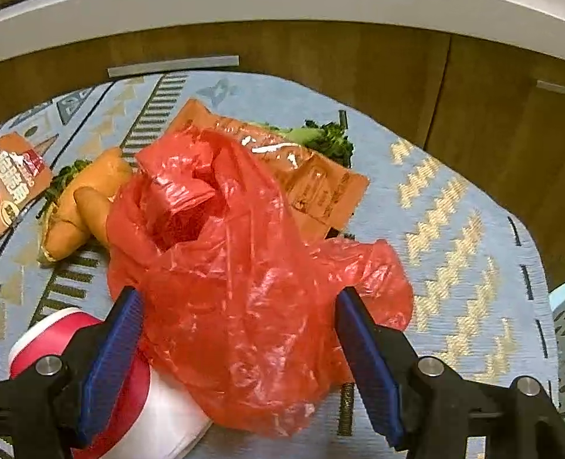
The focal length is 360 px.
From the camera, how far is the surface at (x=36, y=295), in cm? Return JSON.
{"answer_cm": 18}

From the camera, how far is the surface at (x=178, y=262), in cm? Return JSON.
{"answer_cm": 11}

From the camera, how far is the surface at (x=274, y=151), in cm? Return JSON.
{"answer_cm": 16}

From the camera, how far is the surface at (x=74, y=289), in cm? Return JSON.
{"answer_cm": 18}

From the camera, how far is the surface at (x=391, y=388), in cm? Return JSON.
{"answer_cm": 7}

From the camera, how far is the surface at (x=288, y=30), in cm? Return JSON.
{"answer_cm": 31}

